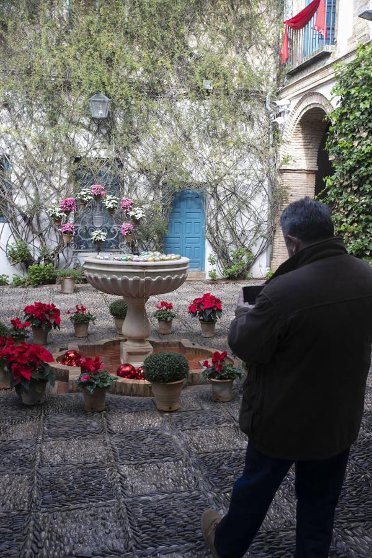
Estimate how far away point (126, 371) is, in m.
4.78
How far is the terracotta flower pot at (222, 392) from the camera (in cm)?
435.5
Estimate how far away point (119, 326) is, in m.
6.49
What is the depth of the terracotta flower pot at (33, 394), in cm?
414.5
